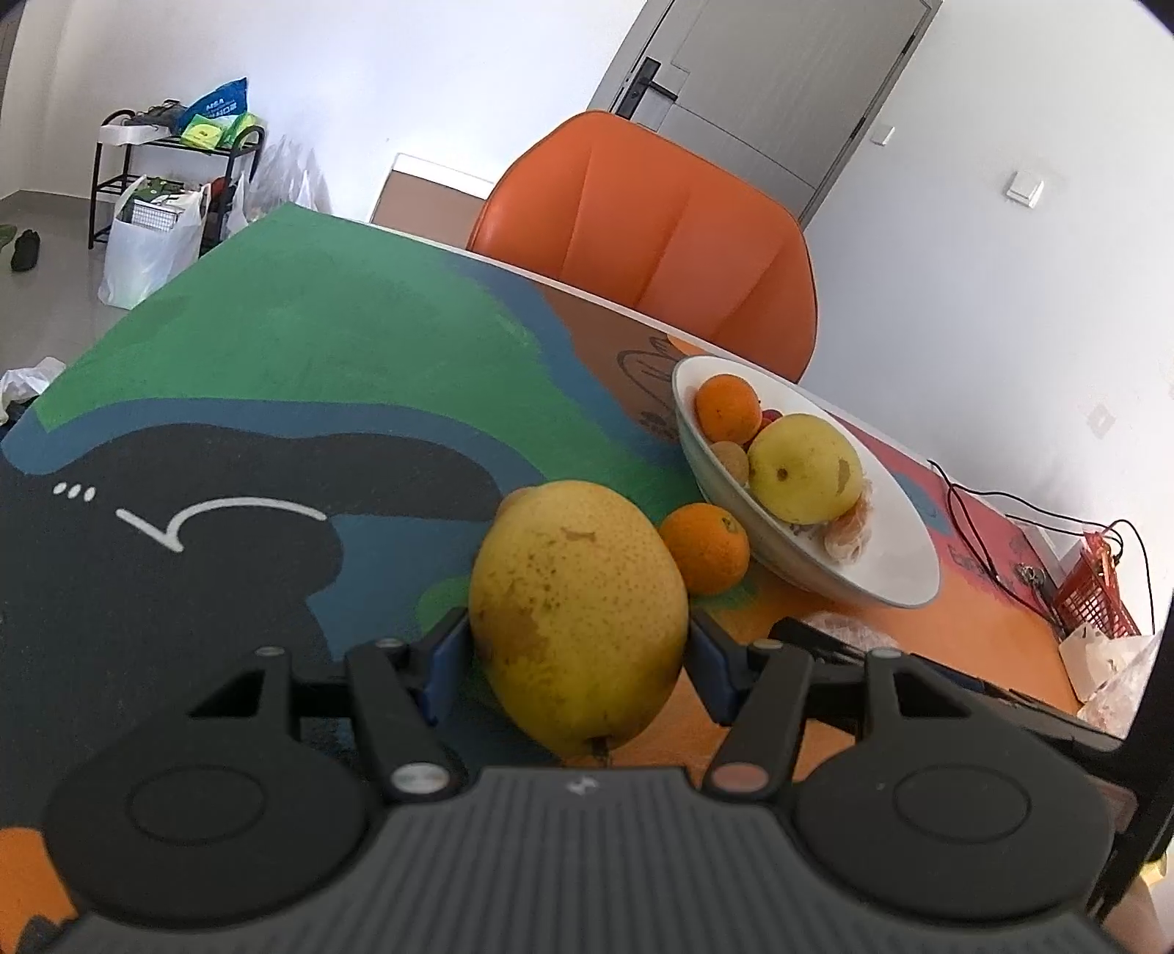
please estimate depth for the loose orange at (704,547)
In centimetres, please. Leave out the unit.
20.8
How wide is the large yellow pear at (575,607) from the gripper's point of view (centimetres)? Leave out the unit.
5.3
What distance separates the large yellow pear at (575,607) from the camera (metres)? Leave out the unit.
0.117
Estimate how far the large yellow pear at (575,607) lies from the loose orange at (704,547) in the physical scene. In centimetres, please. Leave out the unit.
10.4
